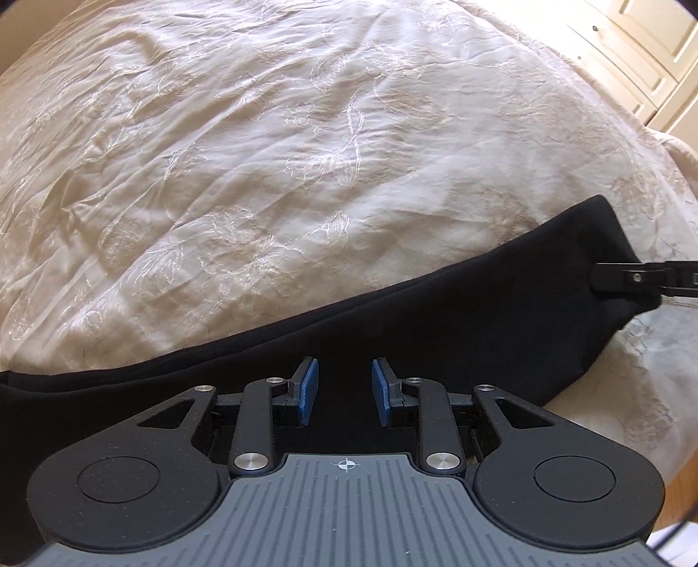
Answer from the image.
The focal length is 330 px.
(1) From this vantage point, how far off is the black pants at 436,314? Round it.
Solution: approximately 0.19 metres
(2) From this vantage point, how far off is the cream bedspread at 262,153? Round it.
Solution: approximately 0.25 metres
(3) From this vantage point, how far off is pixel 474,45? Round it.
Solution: approximately 0.31 metres
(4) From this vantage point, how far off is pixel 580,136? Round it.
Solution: approximately 0.24 metres
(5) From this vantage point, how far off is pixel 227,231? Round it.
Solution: approximately 0.23 metres
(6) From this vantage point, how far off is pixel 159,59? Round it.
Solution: approximately 0.32 metres
